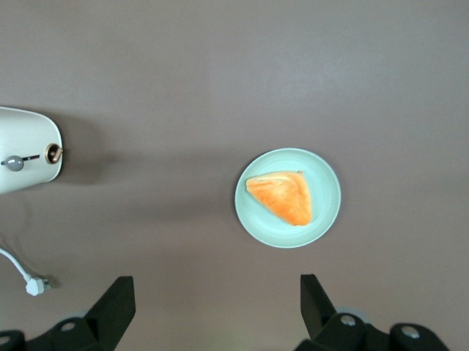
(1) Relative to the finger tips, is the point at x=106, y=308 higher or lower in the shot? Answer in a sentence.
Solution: The point at x=106, y=308 is lower in the shot.
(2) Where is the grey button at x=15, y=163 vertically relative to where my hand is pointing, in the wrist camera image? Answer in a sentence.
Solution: For the arm to point straight at the grey button at x=15, y=163, its up/down shift in the gripper's own frame is 3.8 centimeters up.
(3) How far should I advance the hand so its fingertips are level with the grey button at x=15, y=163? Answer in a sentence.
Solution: The approach-axis offset between the TCP and the grey button at x=15, y=163 is 27.0 centimeters.
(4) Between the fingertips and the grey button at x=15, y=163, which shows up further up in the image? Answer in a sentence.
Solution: The grey button at x=15, y=163 is further up in the image.
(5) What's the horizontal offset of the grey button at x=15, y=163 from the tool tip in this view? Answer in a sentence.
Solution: Measured sideways from the fingers, the position of the grey button at x=15, y=163 is 32.6 centimeters to the left.
